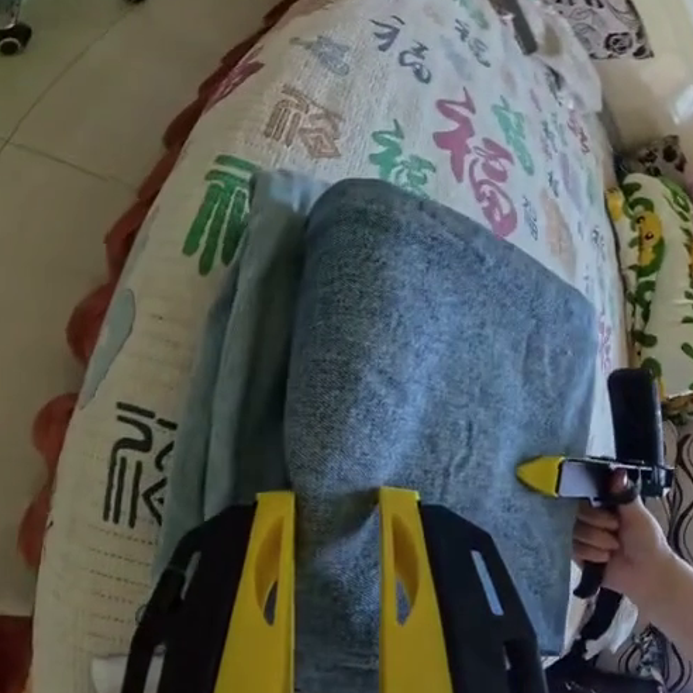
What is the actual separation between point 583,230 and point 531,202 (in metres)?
0.371

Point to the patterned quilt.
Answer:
(389,89)

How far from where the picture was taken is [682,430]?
1.373m

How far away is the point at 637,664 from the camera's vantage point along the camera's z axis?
970 mm

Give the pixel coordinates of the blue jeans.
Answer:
(433, 357)

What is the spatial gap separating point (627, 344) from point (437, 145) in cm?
129.6

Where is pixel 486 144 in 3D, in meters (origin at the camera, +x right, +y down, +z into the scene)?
(0.235, -0.366, 0.649)

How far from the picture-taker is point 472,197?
0.581 m

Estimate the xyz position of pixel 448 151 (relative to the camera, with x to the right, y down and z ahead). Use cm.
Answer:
(14.4, -29.4, 55.9)

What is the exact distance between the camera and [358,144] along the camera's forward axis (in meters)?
0.437

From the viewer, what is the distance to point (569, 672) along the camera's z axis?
936mm

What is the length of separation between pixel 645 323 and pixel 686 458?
59.4cm

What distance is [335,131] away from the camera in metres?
0.418

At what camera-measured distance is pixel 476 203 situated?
585 mm

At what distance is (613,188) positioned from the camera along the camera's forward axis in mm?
1341
